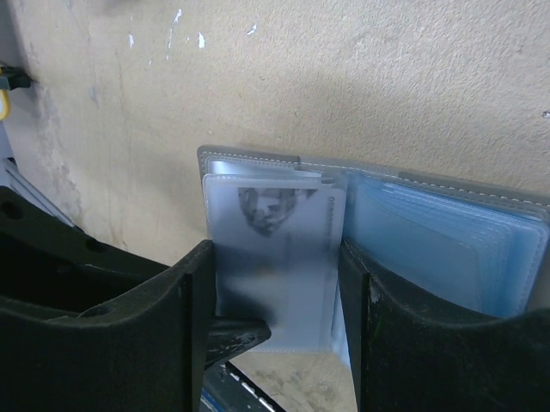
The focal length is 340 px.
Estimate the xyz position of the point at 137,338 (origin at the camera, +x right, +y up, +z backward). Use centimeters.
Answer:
(-2.7, -2.4, -6.4)

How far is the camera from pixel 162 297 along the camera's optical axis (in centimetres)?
8.4

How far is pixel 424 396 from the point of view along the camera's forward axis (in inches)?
2.54

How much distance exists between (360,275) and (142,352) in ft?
0.215

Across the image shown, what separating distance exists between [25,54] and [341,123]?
379 mm

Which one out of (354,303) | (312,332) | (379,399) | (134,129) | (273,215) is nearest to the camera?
(379,399)

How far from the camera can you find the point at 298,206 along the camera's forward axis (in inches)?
5.26

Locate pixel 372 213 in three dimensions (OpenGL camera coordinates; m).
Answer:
(0.035, -0.001, -0.130)

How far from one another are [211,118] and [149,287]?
0.119 meters

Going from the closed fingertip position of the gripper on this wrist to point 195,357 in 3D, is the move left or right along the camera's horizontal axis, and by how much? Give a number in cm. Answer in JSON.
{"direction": "left", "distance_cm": 2.5}

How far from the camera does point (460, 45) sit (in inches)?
3.97

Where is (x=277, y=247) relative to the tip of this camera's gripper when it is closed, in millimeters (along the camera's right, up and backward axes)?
(0, 0, 8)

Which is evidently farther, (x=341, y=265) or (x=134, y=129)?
(x=134, y=129)

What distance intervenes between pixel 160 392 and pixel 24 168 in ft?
1.905

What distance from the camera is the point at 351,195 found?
0.133 meters

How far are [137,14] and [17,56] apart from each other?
10.19 inches

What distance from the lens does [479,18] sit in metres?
0.096

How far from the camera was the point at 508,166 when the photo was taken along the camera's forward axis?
0.338 feet

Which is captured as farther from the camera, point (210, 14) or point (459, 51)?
point (210, 14)

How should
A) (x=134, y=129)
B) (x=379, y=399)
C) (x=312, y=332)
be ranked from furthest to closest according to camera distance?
(x=134, y=129)
(x=312, y=332)
(x=379, y=399)

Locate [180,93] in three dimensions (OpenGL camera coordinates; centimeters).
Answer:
(-5.9, 6.9, -19.7)

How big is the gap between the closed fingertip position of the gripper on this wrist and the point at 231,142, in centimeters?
6.7

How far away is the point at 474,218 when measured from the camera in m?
0.108

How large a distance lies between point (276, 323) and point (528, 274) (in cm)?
10.2

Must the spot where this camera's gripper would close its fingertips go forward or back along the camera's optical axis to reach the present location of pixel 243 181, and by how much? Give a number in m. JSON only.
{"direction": "back", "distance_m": 0.019}

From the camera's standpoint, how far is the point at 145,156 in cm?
25.0

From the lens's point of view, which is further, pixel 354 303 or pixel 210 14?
pixel 210 14
